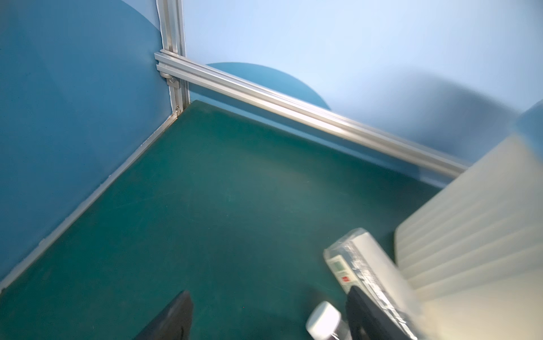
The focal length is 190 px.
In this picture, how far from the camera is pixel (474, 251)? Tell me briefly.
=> Looks like 20.2 centimeters.
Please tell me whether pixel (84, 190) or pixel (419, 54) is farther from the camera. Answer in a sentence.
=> The more distant is pixel (419, 54).
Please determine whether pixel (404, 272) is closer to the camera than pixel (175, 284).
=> No
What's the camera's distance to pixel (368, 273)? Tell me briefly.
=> Estimated at 23.2 centimeters.
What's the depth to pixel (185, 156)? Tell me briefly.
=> Roughly 34.8 centimeters from the viewpoint.
